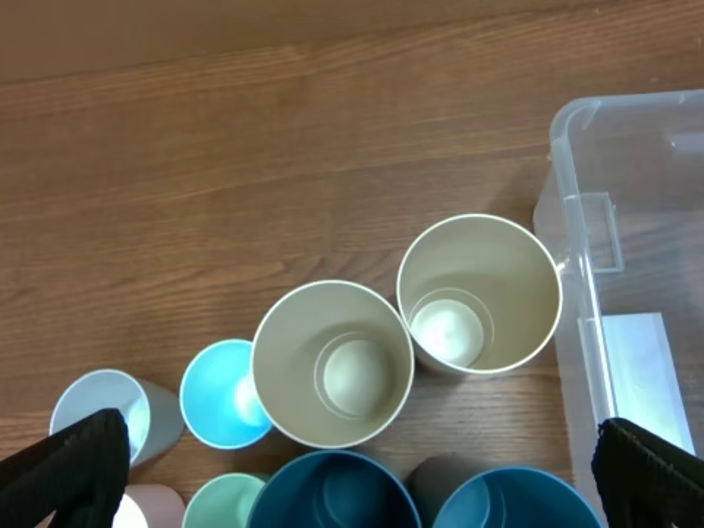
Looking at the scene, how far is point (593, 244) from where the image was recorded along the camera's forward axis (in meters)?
0.428

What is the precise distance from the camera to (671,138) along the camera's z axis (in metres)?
0.342

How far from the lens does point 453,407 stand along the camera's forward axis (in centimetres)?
40.5

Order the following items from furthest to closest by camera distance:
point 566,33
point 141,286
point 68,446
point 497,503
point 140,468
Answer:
point 566,33 → point 141,286 → point 140,468 → point 497,503 → point 68,446

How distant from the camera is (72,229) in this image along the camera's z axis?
496mm

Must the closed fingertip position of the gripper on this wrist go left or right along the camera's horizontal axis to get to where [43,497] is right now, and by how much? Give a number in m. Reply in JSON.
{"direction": "left", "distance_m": 0.048}

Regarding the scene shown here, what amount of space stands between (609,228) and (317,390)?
0.989 ft

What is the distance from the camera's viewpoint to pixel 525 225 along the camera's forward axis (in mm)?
444

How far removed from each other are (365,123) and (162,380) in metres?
0.319

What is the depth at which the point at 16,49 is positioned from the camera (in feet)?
1.691

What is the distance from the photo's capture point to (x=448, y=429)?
400 mm

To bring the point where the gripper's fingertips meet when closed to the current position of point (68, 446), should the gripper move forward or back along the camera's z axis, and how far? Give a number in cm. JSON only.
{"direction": "back", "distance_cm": 1.7}

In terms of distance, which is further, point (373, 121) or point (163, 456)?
point (373, 121)

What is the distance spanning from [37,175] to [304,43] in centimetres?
32.4

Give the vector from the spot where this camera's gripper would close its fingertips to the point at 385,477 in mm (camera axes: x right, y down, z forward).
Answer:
(23, 128, 265)

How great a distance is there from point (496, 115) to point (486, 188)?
8.3cm

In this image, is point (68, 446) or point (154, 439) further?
point (154, 439)

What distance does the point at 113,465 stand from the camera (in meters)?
0.091

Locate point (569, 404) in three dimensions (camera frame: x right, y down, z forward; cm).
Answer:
(18.1, 11.7, 38.9)

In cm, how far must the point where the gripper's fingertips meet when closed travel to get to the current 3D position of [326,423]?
22.1

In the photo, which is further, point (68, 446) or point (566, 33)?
point (566, 33)

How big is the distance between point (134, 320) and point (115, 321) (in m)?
0.019

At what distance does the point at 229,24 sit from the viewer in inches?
19.76

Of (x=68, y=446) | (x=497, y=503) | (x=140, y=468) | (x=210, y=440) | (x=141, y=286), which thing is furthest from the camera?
(x=141, y=286)

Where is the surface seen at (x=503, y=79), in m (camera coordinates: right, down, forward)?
(0.158, -0.192, 0.491)

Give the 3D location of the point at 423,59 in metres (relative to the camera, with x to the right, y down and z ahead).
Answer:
(0.076, -0.220, 0.509)

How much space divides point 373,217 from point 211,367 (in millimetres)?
203
